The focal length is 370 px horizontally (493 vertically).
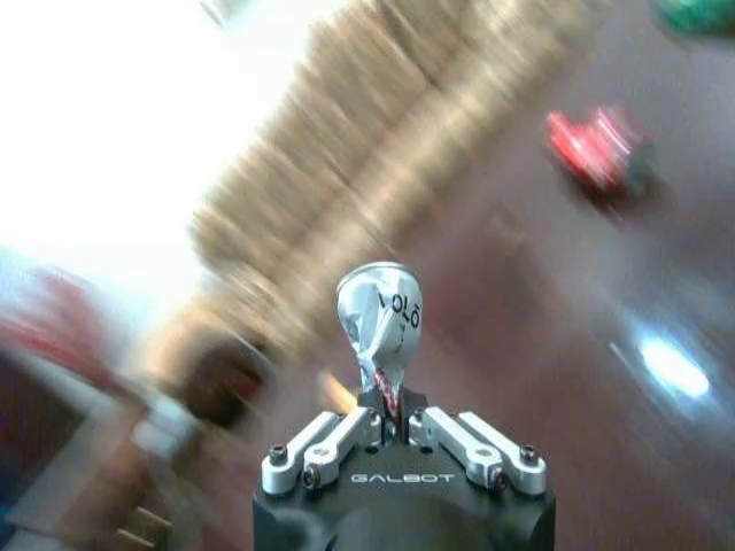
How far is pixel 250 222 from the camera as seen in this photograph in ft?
5.462

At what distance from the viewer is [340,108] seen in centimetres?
158.9

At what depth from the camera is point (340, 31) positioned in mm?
1543

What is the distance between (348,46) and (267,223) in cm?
66.5

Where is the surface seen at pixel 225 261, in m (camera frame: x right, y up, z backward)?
(-0.660, 0.073, -1.695)

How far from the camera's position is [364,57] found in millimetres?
1554

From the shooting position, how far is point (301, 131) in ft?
5.309

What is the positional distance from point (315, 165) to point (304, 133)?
4.35 inches

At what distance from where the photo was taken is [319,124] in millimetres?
1607

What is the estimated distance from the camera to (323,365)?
0.810 metres

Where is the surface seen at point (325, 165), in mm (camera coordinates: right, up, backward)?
(-199, 384, -1637)

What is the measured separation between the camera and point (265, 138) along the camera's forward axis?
1.630 metres

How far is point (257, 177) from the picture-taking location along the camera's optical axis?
5.379ft

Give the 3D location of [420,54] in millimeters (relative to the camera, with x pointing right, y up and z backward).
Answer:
(209, 715, -1556)
